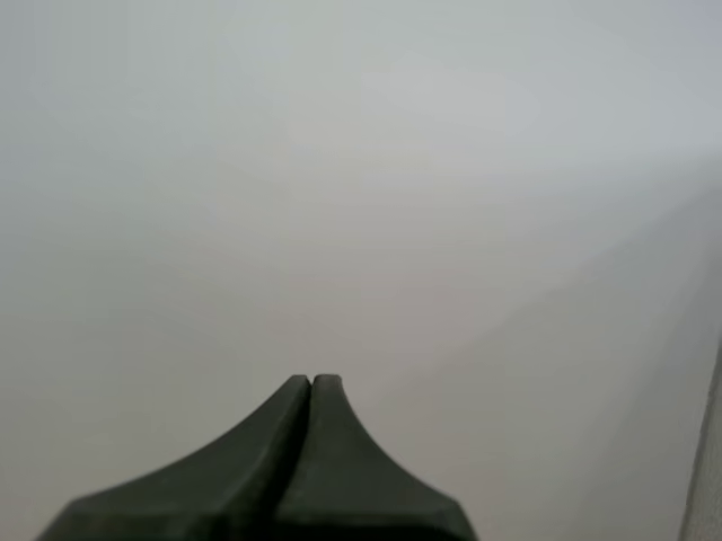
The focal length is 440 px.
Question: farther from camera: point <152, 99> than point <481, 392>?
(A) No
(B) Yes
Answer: (A) No

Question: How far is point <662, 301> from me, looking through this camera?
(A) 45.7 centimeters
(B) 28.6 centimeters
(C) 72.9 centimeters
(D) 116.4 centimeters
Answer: (A) 45.7 centimeters

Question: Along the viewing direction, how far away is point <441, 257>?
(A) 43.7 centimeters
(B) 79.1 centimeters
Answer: (A) 43.7 centimeters

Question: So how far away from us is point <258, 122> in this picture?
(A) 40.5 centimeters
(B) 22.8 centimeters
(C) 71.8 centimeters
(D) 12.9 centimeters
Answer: (A) 40.5 centimeters

